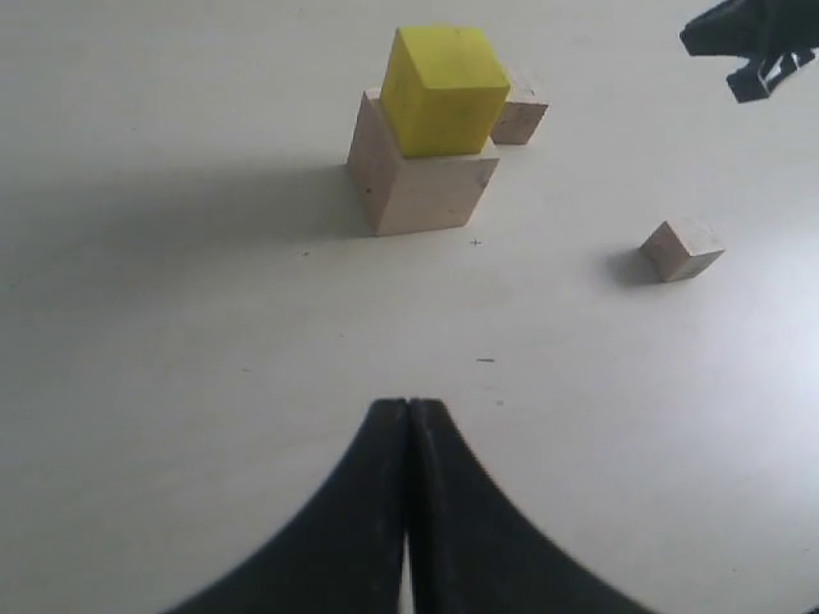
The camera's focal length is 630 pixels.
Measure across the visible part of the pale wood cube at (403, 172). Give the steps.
True size ≈ 10.8 cm
Edges: (351, 149), (475, 206)
Size in the image = √((475 - 351)² + (206 - 149)²) = 136 px
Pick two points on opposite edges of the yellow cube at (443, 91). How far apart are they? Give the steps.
True size ≈ 8.8 cm
Edges: (381, 91), (508, 91)
Size in the image = 508 - 381 = 127 px
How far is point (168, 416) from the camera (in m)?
0.372
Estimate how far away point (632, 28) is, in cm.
75.5
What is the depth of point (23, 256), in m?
0.408
